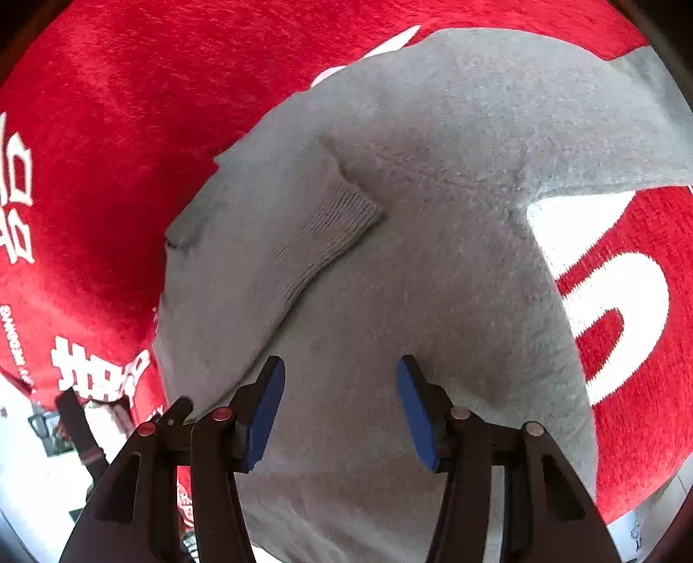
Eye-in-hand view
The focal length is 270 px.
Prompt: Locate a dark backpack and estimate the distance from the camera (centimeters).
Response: I can't tell, because I don't see any dark backpack.

Prompt: Where along the depth axis is the surface at column 378, row 92, counting from the camera? Use a full sentence.
Response: From the viewpoint of this photo, the surface at column 378, row 92 is 17.2 cm away.

Prompt: The surface at column 404, row 109 — depth? Use a full sentence.
Response: The camera's distance to the surface at column 404, row 109 comes out to 15.9 cm.

Prompt: Check: the grey sweater at column 433, row 303 nearer than 6 cm to camera?
Response: no

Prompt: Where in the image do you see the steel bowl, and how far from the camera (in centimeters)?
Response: I can't spot any steel bowl.

